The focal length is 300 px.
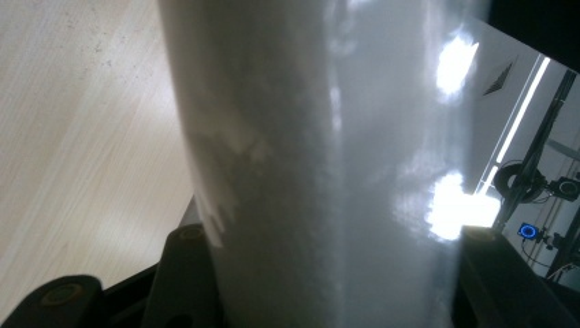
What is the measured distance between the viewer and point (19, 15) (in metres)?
0.14

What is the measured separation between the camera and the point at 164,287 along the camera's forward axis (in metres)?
0.06

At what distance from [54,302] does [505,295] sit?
87 millimetres

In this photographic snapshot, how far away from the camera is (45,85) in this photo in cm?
17.1

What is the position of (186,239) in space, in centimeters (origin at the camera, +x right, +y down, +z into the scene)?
(-2.7, 2.0, 7.8)

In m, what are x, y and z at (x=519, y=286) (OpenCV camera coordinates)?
(0.047, 0.025, 0.060)

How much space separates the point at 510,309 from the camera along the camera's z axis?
2.15 inches

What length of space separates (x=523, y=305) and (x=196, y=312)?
2.42 inches

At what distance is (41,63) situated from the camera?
164 mm

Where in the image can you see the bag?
(328, 164)

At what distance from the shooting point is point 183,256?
71 mm

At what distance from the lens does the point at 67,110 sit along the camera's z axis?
0.19 meters

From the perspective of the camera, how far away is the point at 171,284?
0.06m
